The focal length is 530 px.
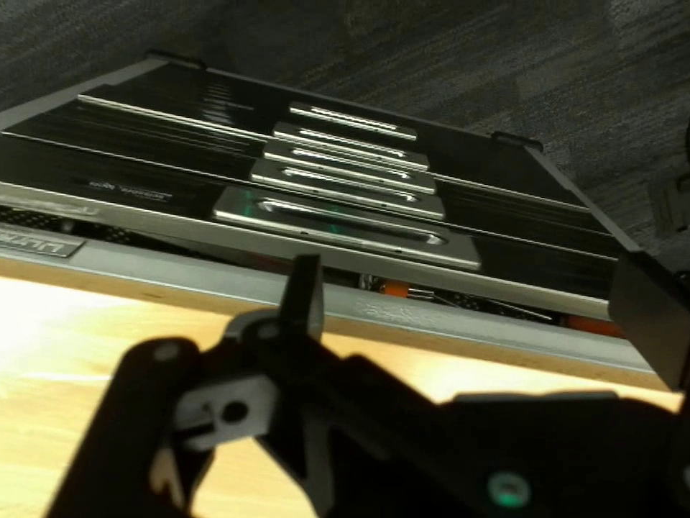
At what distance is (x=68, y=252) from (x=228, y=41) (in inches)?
43.05

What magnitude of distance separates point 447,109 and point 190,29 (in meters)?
0.659

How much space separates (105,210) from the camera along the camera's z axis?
0.421 meters

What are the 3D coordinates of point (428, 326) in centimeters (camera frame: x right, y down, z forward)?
(5.7, 4.7, 36.1)

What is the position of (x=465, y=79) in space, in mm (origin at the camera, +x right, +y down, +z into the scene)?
(301, -449, 1301)

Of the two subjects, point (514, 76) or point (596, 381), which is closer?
point (596, 381)

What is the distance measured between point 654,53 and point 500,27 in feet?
1.254

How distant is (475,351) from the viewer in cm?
34.7

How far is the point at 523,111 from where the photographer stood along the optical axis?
51.90 inches

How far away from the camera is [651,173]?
53.19 inches

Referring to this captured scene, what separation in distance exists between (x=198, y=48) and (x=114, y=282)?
3.745 feet

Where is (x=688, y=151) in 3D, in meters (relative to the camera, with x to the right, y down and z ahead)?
(0.894, -0.280, 1.308)

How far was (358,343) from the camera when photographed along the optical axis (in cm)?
34.8

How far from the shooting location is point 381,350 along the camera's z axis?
0.347 metres

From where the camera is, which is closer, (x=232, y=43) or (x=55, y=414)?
(x=55, y=414)

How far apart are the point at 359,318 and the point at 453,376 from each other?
2.93 inches

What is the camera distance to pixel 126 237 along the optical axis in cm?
42.6

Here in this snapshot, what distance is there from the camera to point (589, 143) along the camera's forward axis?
4.379 feet

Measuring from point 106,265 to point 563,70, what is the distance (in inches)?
48.63

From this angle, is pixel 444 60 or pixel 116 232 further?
pixel 444 60

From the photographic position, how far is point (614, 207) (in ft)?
4.599
